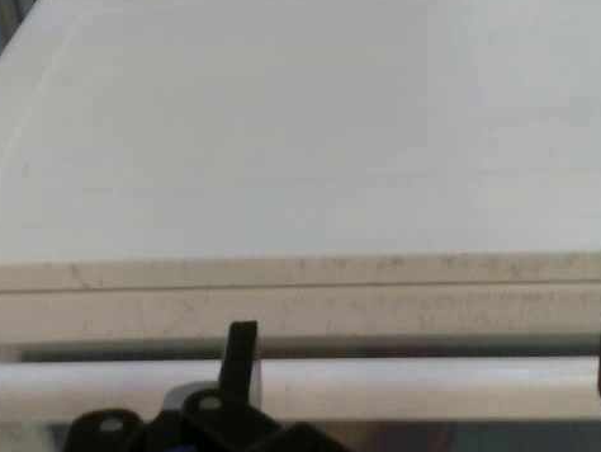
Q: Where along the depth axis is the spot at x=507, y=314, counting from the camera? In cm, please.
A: roughly 33.6 centimetres
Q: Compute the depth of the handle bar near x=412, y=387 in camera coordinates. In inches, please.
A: roughly 11.5 inches
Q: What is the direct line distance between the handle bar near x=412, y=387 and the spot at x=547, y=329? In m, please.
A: roughly 0.082 metres
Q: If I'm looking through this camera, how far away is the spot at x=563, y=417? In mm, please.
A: roughly 297 millimetres
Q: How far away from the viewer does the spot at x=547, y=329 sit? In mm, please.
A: roughly 340 millimetres
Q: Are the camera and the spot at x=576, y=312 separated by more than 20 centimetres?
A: yes
